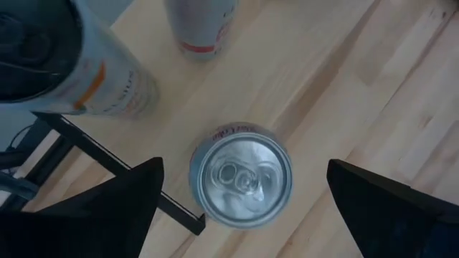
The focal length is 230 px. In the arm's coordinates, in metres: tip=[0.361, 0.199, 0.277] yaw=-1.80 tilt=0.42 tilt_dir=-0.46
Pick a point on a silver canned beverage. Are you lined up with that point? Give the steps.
Silver canned beverage: pixel (239, 163)
Spot straight below the gripper: (246, 168)
Error right in the image ≈ -0.004 m
Error up in the image ≈ 0.002 m
Image right, in the arm's axes = (cos(yaw), sin(yaw)) = (cos(-1.80), sin(-1.80)) = (-0.227, -0.974)
Image up, in the arm's axes = (-sin(yaw), cos(yaw)) = (0.974, -0.227)
Move = error right * image right + error up * image up = -0.004 * (-0.227, -0.974) + 0.002 * (0.974, -0.227) = (0.003, 0.003) m
New position = tip + move = (0.361, 0.199) + (0.003, 0.003) = (0.364, 0.202) m
Distance to move = sqrt(0.003^2 + 0.003^2) = 0.004 m
Lined up (within 0.02 m)? 0.004 < 0.02, so yes
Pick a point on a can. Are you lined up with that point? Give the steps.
Can: pixel (199, 18)
Spot straight below the gripper: (246, 168)
Error right in the image ≈ -0.026 m
Error up in the image ≈ 0.095 m
Image right, in the arm's axes = (cos(yaw), sin(yaw)) = (cos(-1.80), sin(-1.80)) = (-0.227, -0.974)
Image up, in the arm's axes = (-sin(yaw), cos(yaw)) = (0.974, -0.227)
Move = error right * image right + error up * image up = -0.026 * (-0.227, -0.974) + 0.095 * (0.974, -0.227) = (0.098, 0.004) m
New position = tip + move = (0.361, 0.199) + (0.098, 0.004) = (0.459, 0.203) m
Distance to move = sqrt(0.098^2 + 0.004^2) = 0.098 m
Lined up (within 0.02 m)? 0.098 >= 0.02, so no
